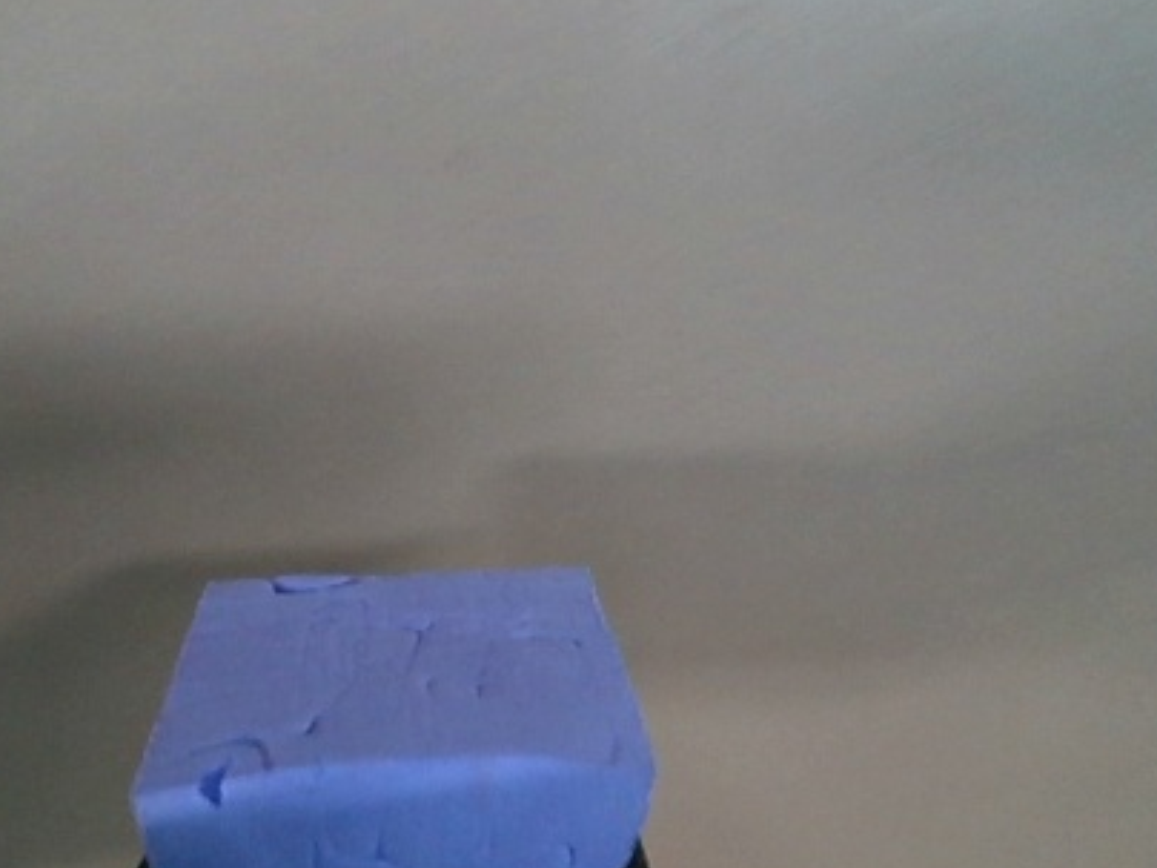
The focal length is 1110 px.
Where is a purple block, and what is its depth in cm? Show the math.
Position in the image: (373, 740)
Endpoints: (136, 801), (624, 676)
Apparent size = sqrt((624 - 136)^2 + (801 - 676)^2) = 504 px
True size: about 6.2 cm
Depth = focal length * true size / apparent size = 1110 * 6.2 / 504 = 13.7 cm
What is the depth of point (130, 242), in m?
0.244
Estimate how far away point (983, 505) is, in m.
0.256
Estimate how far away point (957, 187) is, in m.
0.237
